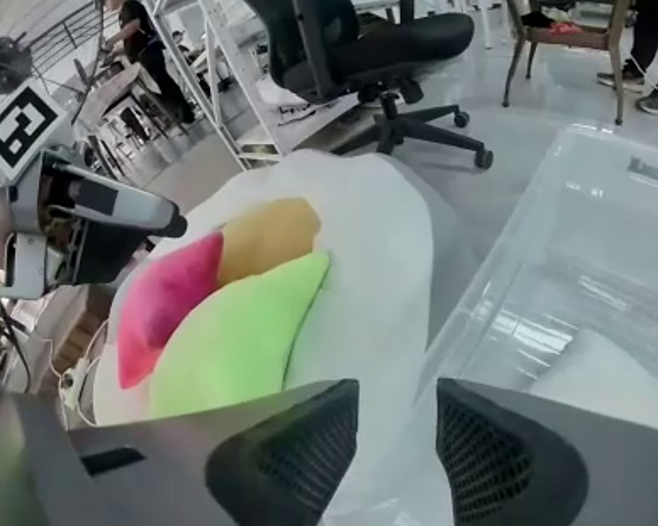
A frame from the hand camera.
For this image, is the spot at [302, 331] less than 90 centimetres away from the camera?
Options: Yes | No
Yes
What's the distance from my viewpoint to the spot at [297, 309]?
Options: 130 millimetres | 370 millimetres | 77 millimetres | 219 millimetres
370 millimetres
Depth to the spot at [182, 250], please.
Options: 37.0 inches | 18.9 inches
18.9 inches
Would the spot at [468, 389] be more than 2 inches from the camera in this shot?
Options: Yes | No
Yes
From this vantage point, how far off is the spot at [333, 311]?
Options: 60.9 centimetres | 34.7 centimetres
34.7 centimetres
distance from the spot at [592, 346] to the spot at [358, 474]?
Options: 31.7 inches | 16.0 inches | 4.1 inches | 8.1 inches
16.0 inches
